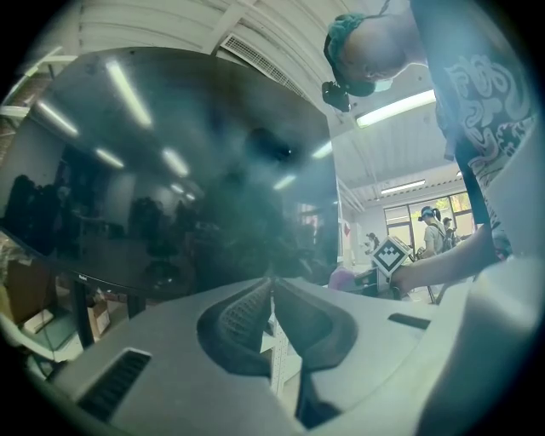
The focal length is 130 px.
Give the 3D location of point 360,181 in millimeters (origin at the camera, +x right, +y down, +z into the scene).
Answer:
(2489, -961, 3152)

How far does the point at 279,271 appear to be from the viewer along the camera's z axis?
0.966 ft

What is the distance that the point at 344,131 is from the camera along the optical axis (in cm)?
168.6

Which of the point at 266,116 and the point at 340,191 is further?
the point at 340,191

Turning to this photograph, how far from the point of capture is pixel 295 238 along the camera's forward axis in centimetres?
32.8

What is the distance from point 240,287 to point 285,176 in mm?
303

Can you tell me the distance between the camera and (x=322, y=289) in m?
0.075

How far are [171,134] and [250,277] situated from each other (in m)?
0.352

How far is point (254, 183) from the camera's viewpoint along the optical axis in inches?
11.36

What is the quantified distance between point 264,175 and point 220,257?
20.9 centimetres

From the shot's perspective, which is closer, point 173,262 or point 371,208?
point 173,262

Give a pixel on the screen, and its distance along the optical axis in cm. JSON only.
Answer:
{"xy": [170, 170], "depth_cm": 20.2}

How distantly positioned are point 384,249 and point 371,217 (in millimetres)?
5186

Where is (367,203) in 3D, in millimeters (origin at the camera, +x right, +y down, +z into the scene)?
(3612, -450, 4229)

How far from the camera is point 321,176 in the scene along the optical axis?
16.33 inches

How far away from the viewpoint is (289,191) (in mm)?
338

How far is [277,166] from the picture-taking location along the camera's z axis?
0.326m

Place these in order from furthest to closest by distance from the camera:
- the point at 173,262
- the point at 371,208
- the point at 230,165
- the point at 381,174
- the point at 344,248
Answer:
the point at 371,208
the point at 381,174
the point at 344,248
the point at 230,165
the point at 173,262
